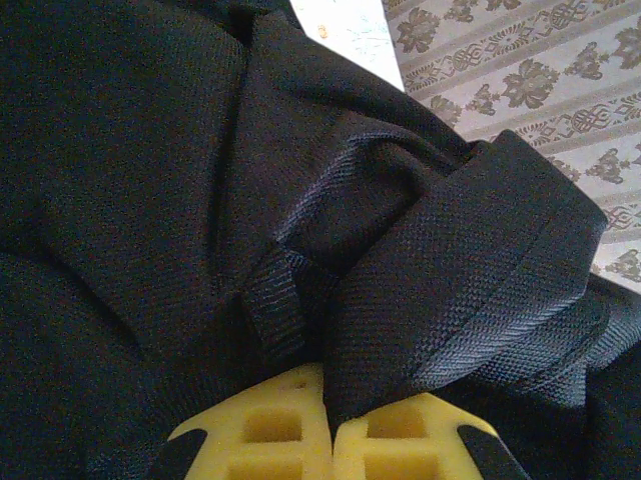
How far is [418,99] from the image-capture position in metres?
0.652

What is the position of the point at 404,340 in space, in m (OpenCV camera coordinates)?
(0.015, 0.018, 0.072)

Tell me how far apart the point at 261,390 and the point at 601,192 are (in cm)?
61.1

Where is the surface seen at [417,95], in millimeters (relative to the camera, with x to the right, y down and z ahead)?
(156, -243, 651)

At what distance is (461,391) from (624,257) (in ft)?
1.942

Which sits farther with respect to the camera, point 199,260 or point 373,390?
point 199,260

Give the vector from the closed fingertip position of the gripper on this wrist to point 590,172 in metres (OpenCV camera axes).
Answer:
(0.367, -0.129, 0.441)

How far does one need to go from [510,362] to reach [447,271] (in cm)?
2.7

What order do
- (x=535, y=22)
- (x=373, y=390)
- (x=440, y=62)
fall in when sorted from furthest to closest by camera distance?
(x=440, y=62), (x=535, y=22), (x=373, y=390)

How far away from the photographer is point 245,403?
0.072 metres

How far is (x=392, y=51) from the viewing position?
23.00 inches

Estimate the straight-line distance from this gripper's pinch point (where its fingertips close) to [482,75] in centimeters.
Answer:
61.6

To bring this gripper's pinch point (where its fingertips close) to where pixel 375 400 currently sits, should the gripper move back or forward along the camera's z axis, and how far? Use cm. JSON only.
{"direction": "back", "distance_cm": 2.6}

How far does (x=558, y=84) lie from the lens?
533 mm

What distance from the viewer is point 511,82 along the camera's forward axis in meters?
0.566

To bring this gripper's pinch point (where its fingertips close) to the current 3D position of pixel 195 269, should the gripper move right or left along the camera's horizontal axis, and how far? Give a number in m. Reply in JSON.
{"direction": "left", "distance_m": 0.031}

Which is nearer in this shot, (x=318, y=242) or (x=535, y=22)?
(x=318, y=242)

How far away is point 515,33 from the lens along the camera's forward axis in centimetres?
54.8

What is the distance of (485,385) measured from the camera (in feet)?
0.282

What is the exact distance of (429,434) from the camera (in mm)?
63

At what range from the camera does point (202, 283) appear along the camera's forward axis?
0.088m

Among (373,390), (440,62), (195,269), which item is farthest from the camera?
(440,62)

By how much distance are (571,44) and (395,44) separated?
0.260 meters

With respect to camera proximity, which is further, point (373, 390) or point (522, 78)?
point (522, 78)

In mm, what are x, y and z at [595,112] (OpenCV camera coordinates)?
(363, -172, 517)
